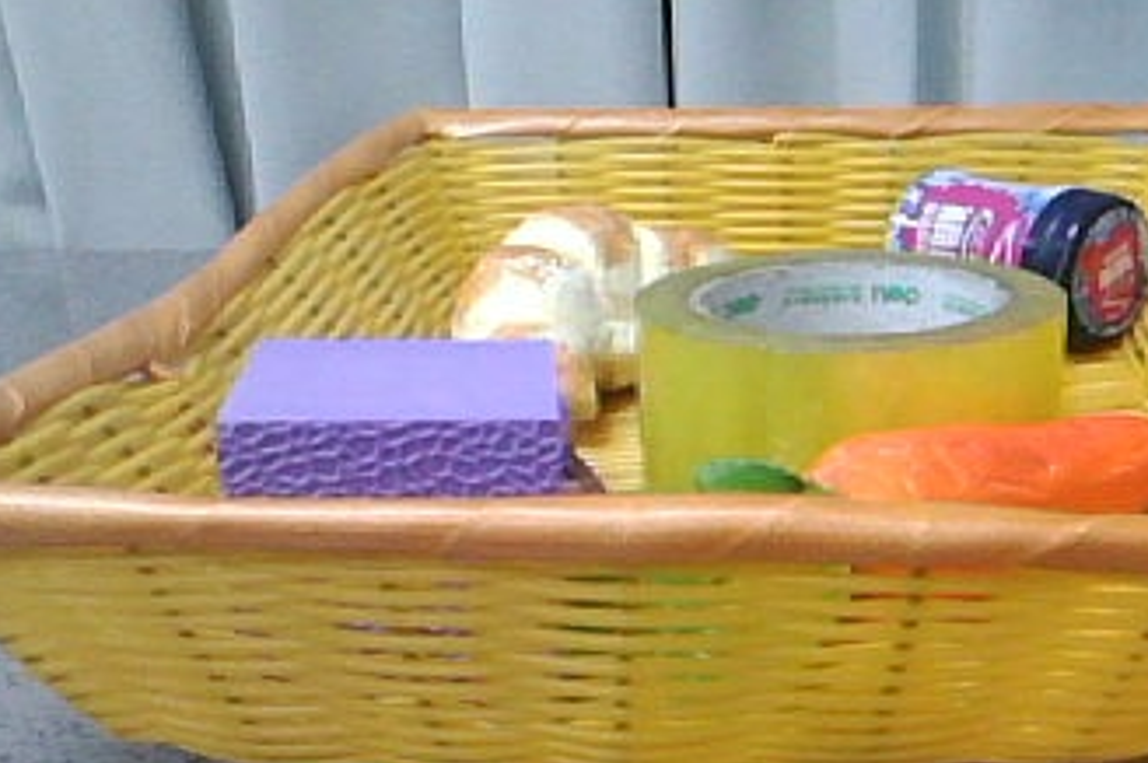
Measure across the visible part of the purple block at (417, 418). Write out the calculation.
Actual span ≈ 6.0 cm
Opposite edges: (222, 418), (568, 418)
Span in the image = 568 - 222 = 346 px
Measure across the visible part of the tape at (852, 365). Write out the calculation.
Actual span ≈ 10.5 cm
Opposite edges: (640, 386), (1064, 312)
Span in the image = √((1064 - 640)² + (386 - 312)²) = 430 px
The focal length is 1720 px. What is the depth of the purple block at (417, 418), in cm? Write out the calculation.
Distance from the camera = focal length · actual span / span in the image = 1720 · 6.0 / 346 = 29.8 cm
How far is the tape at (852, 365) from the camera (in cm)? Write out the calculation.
Distance from the camera = focal length · actual span / span in the image = 1720 · 10.5 / 430 = 42.0 cm
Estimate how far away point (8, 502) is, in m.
0.264
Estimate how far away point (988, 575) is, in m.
0.268
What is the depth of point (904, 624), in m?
0.279
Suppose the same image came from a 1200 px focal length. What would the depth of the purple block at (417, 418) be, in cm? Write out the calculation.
Distance from the camera = focal length · actual span / span in the image = 1200 · 6.0 / 346 = 20.8 cm
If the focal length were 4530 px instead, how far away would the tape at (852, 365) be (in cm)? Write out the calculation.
Distance from the camera = focal length · actual span / span in the image = 4530 · 10.5 / 430 = 110.6 cm
